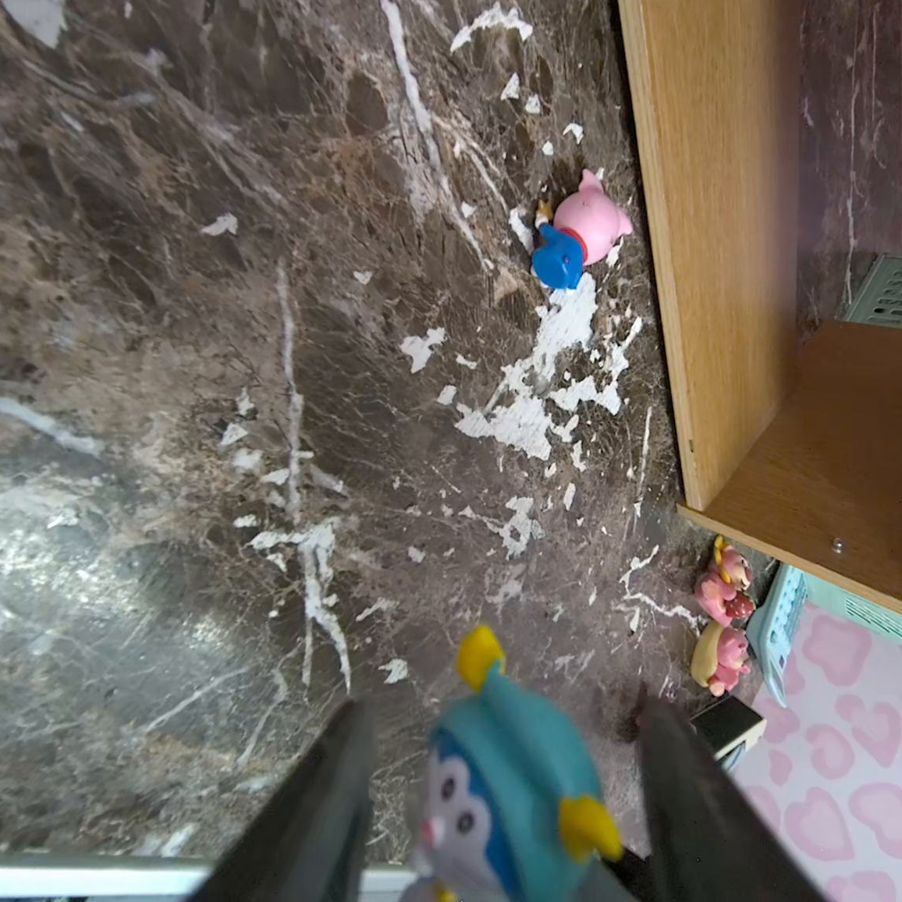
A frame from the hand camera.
alignment offset from the gripper axis to the small pink toy at pixel (587, 228) - Right 3 cm, up 6 cm
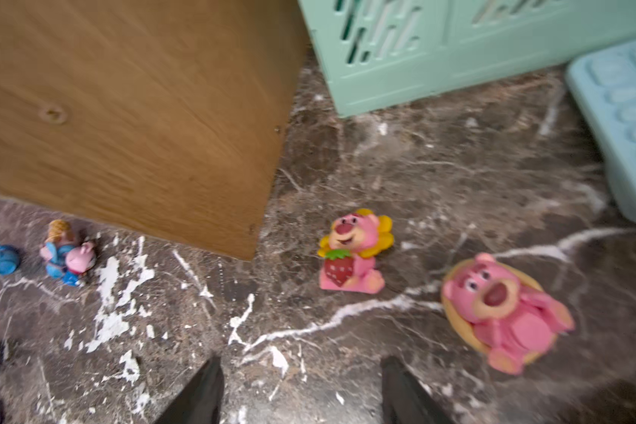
alignment offset from the gripper axis to the mint organizer at pixel (397, 51) - Right 7 cm, up 11 cm
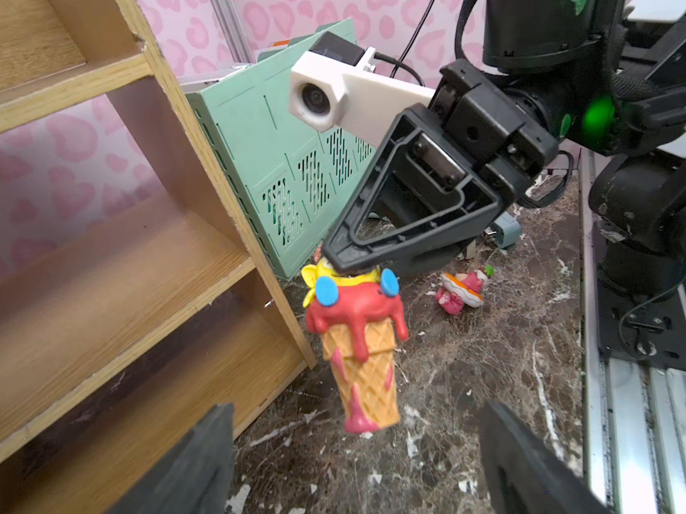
alignment offset from the gripper axis to the ice-cream-cone toy at pixel (355, 311) - Left 0 cm, up 1 cm
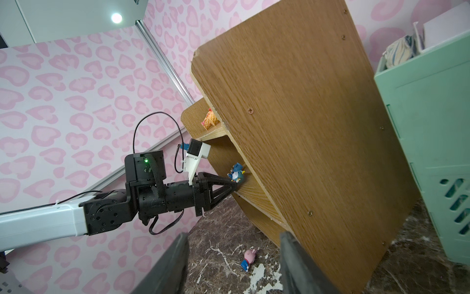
alignment offset from the gripper axis to the chubby pink figurine at pixel (250, 254) - Right 4 cm, down 33 cm
